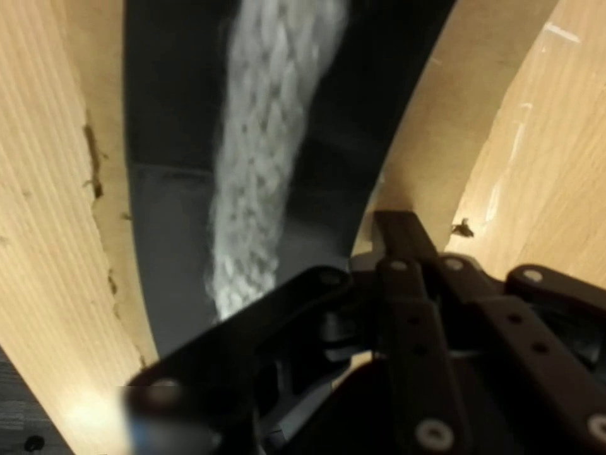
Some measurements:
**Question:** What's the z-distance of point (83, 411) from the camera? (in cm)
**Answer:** approx. 32.7 cm

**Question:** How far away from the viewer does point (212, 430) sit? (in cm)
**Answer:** approx. 8.6 cm

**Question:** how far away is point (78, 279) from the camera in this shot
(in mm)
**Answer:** approx. 242 mm

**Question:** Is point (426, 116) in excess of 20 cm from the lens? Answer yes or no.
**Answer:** no

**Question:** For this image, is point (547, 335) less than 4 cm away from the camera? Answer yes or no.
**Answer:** no

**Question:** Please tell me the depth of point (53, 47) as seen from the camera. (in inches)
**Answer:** approx. 6.5 in

